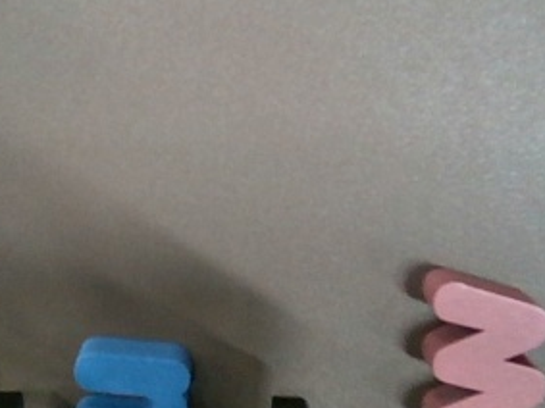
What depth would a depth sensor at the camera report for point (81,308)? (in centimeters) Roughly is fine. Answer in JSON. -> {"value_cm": 16}
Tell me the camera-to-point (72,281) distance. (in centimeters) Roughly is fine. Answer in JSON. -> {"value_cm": 15}
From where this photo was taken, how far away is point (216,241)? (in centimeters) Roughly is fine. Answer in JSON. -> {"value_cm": 15}
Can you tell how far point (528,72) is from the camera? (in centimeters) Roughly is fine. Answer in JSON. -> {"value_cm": 15}
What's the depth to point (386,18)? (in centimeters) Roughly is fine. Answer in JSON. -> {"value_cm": 14}
